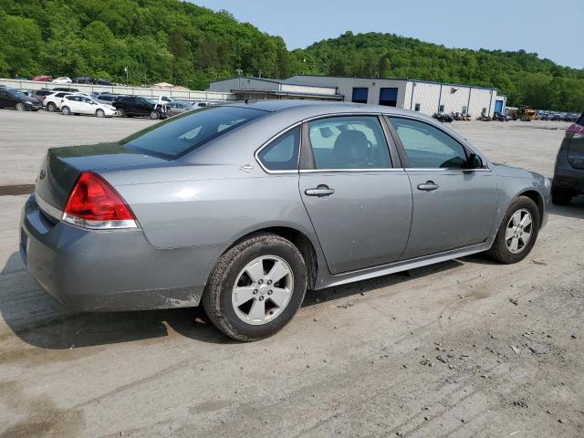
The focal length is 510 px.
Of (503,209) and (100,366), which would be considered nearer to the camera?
(100,366)

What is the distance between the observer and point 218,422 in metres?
2.67

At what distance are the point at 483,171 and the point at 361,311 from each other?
1.83 m

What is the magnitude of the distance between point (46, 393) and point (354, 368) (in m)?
1.81

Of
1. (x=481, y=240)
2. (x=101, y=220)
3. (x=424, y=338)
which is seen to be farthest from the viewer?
(x=481, y=240)

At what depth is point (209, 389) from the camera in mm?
2963

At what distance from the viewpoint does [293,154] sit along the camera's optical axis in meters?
3.59

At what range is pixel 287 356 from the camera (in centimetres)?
337

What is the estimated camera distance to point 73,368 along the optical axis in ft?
10.2

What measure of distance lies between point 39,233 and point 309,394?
1.90 metres

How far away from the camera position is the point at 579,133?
780 centimetres

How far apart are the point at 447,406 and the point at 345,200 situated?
1528 mm

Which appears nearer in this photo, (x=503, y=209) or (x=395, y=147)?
(x=395, y=147)

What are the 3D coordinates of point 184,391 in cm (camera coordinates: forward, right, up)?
(293, -61, -98)

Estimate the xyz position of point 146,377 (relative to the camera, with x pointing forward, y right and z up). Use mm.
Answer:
(3051, -864, -940)

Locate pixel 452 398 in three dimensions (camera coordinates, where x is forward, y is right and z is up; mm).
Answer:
(2984, 930, -1041)

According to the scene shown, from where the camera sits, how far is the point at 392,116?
4227 mm

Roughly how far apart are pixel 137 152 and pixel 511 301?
331 centimetres

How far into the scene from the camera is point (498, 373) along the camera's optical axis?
10.7 ft

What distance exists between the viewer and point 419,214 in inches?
165

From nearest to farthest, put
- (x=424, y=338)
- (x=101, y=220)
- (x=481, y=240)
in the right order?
1. (x=101, y=220)
2. (x=424, y=338)
3. (x=481, y=240)

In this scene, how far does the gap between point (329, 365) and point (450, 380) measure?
2.45 feet
